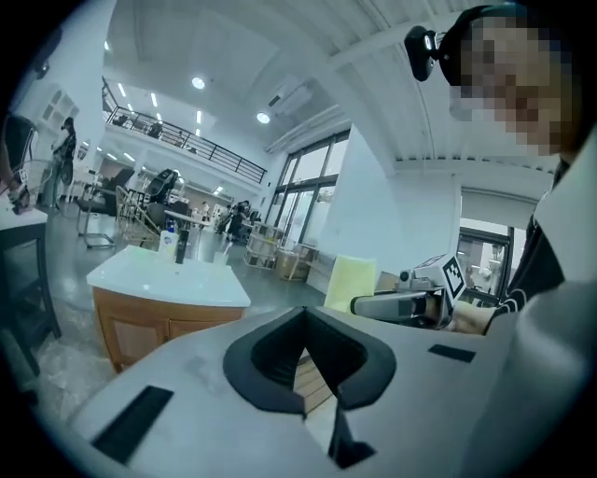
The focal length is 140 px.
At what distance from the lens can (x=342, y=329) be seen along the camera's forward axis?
2.78 inches

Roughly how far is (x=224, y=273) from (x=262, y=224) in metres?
2.061

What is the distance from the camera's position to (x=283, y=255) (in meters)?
2.645

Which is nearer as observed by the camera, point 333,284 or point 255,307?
point 333,284

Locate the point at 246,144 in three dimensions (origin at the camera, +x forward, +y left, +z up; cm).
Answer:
(495.7, 221.7, 385.8)

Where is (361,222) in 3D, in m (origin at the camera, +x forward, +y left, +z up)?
(2.405, -1.084, 0.279)

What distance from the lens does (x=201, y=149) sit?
13.495ft

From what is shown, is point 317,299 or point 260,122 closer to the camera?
point 317,299

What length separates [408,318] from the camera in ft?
0.458

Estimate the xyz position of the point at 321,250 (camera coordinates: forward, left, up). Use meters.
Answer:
(2.843, -0.417, -0.254)

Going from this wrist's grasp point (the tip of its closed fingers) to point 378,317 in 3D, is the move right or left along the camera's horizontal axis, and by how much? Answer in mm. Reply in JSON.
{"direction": "right", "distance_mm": 87}

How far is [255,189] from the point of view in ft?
18.233

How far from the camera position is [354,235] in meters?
2.442

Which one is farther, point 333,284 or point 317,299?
point 317,299

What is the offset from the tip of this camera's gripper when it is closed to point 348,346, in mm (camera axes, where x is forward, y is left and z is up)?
(-48, -17, -4)

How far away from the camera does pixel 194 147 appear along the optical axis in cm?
393.6

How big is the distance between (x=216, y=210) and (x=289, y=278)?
13.576 feet

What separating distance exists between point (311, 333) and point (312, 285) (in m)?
2.686

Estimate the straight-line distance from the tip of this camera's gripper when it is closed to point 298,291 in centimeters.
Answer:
227.5

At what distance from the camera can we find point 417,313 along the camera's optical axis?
14.1 centimetres

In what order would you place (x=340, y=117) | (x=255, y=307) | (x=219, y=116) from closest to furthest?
1. (x=255, y=307)
2. (x=340, y=117)
3. (x=219, y=116)

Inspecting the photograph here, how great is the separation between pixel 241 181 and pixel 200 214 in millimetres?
2041

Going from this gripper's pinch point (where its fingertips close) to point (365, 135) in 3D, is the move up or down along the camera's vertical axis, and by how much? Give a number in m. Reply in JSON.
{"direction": "up", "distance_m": 1.397}

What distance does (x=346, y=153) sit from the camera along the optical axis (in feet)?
9.848

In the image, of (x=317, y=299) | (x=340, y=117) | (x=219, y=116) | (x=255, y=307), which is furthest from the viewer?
(x=219, y=116)

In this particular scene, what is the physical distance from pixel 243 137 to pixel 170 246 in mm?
6199

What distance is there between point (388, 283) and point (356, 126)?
2145 mm
